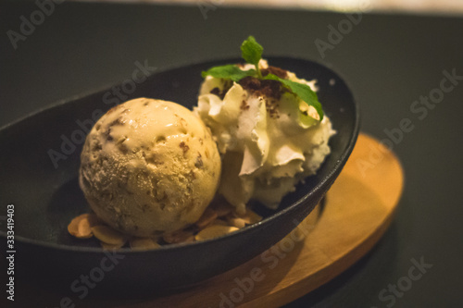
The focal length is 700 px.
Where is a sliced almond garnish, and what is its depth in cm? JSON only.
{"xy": [215, 231], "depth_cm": 27.0}
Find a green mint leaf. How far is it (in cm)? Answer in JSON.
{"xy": [301, 92], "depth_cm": 27.0}
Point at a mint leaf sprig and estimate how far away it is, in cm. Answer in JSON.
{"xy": [254, 59], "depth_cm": 28.4}
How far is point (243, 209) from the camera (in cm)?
28.1
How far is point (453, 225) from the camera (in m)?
0.308
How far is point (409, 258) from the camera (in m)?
0.294
